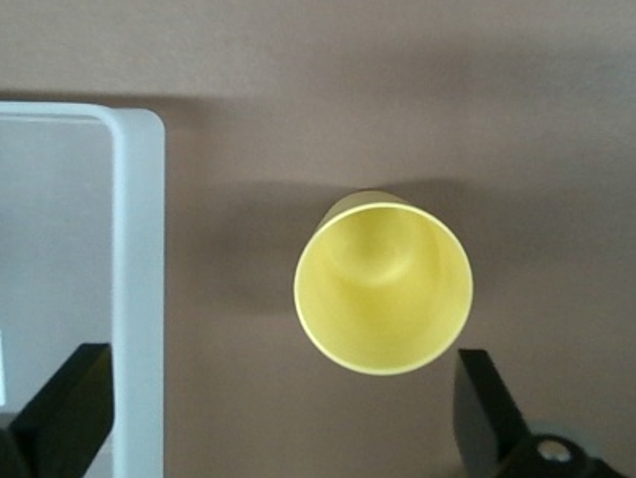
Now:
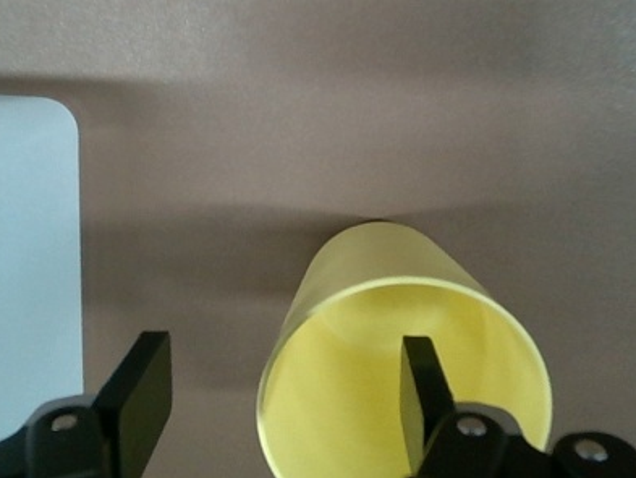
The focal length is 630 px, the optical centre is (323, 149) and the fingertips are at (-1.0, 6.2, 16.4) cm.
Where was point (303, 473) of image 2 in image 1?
[321, 333]
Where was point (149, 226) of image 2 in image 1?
[211, 195]
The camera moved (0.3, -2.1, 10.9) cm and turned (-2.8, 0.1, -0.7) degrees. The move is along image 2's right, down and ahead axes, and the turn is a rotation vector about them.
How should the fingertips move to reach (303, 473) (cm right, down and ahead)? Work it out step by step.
In image 1: (321, 333)
Lens distortion: small
With the camera's turn undone = (321, 333) rotated by (2.8, -0.1, 0.7) degrees = (318, 300)
Parallax in y = 300 − 473 = -173 px
Pixels from centre = 300 − 149 = 151 px
Depth = (focal length × move down − pixels from centre × move ahead) / parallax = (630 × (-2.1) − 151 × 10.9) / (-173) = (-1323 − 1645.9) / (-173) = -2968.9 / (-173) = 17.2 cm
Right of the camera = (x − centre x) × depth / focal length = (303 − 323) × 17.2 / 630 = -0.5 cm
Down from the camera = (y − centre y) × depth / focal length = (473 − 149) × 17.2 / 630 = 8.8 cm
Offset = (right, down, depth) − fingertips = (-0.5, 8.8, 17.2) − (-1.0, 6.2, 16.4) = (0.5, 2.6, 0.8) cm
Would the fingertips close on that exact spot? no
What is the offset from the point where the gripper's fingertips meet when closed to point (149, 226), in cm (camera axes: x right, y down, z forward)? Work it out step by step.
In image 1: (211, 195)
Lens distortion: small
With the camera's turn undone = (211, 195) rotated by (2.8, -0.1, 0.7) degrees = (210, 163)
Parallax in y = 163 − 226 = -63 px
Pixels from centre = 163 − 149 = 14 px
Depth = (focal length × move down − pixels from centre × move ahead) / parallax = (630 × (-2.1) − 14 × 10.9) / (-63) = (-1323 − 152.6) / (-63) = -1475.6 / (-63) = 23.4 cm
Right of the camera = (x − centre x) × depth / focal length = (149 − 323) × 23.4 / 630 = -6.5 cm
Down from the camera = (y − centre y) × depth / focal length = (226 − 149) × 23.4 / 630 = 2.9 cm
Offset = (right, down, depth) − fingertips = (-6.5, 2.9, 23.4) − (-1.0, 6.2, 16.4) = (-5.5, -3.3, 7.0) cm
Would the fingertips close on that exact spot? no
